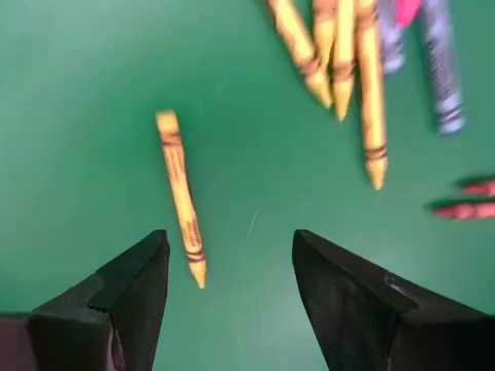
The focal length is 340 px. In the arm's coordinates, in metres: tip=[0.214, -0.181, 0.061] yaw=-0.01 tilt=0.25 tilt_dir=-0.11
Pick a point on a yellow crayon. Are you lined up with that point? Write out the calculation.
Yellow crayon: pixel (180, 196)
Spot straight below the gripper: (193, 189)
Gap right in the image ≈ -0.006 m
Gap up in the image ≈ -0.002 m
Image right, in the arm's axes = (cos(yaw), sin(yaw)) = (cos(-0.01), sin(-0.01)) = (1.000, -0.010)
Image up, in the arm's axes = (-sin(yaw), cos(yaw)) = (0.010, 1.000)
Move = gap right × image right + gap up × image up = -0.006 × (1.000, -0.010) + (-0.002) × (0.010, 1.000) = (-0.006, -0.002) m
Goal = tip + move = (0.214, -0.181) + (-0.006, -0.002) = (0.208, -0.183) m
Distance to move = √((-0.006)² + (-0.002)²) = 0.006 m
Lined up (within 0.02 m)? 0.006 < 0.02, so yes
